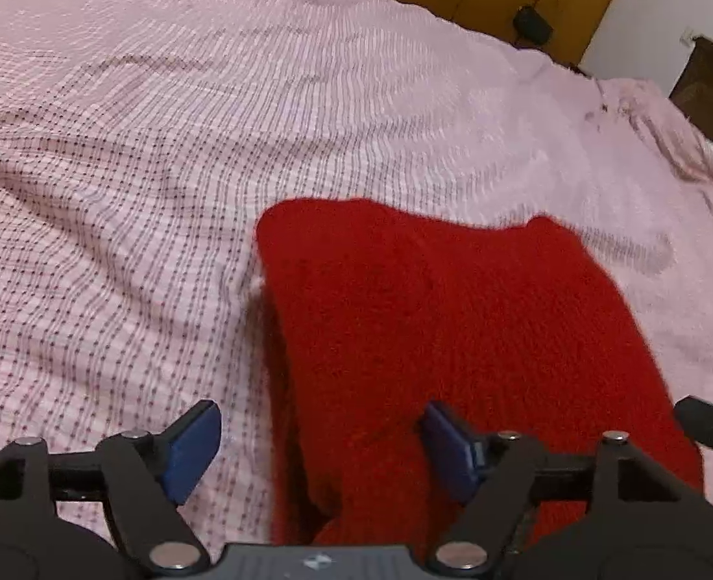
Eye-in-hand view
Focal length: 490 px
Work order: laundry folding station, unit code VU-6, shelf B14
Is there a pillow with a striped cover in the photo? No, there is no striped pillow in view.
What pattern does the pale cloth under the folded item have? Small dark checks
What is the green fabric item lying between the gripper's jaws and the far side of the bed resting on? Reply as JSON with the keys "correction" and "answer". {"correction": "The fabric item is red, not green.", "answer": "a checked bedspread"}
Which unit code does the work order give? VU-6
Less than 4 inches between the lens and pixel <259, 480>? no
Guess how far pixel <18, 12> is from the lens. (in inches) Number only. 16.3
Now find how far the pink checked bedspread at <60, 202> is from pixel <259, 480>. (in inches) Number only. 7.4
